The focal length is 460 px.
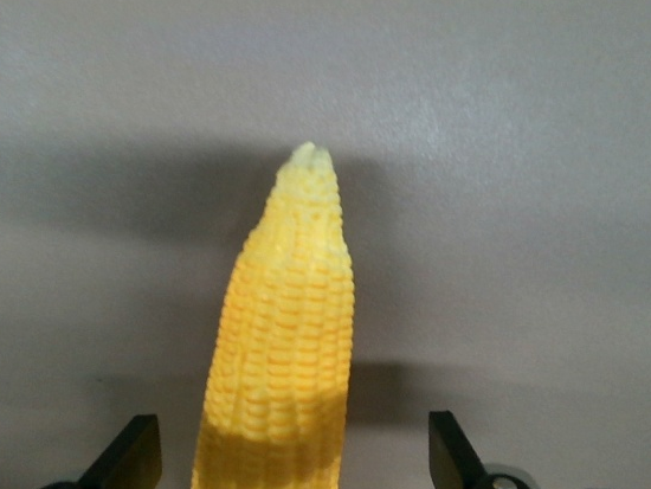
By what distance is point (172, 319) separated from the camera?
161 mm

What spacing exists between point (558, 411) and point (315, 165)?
4.96 inches

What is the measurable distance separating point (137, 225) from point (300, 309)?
0.068 meters

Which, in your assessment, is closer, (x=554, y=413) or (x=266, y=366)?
(x=266, y=366)

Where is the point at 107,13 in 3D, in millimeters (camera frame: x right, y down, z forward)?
(-68, -72, 142)

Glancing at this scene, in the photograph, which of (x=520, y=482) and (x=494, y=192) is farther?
(x=494, y=192)

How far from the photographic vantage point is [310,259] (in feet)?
0.419

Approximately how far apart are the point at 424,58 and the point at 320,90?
0.111 feet

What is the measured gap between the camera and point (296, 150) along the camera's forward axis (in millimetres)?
140

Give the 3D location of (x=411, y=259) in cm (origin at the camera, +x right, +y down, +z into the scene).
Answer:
(2.9, 0.5, 15.6)

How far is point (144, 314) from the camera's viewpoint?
0.161m

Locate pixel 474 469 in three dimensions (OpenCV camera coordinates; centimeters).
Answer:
(3.7, 5.7, 11.3)

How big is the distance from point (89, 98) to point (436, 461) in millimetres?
158

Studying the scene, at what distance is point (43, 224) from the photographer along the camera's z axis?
15.5 cm

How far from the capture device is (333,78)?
14.5 centimetres

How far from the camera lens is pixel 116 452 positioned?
122 millimetres

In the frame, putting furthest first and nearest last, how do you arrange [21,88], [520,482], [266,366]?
[21,88]
[266,366]
[520,482]

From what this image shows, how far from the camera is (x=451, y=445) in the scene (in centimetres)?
12.4

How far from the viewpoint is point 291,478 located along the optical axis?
130mm

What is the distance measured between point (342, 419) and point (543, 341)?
77mm

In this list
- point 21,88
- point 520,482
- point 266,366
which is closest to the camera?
point 520,482

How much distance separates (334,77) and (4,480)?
0.194 m

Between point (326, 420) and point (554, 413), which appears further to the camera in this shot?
point (554, 413)
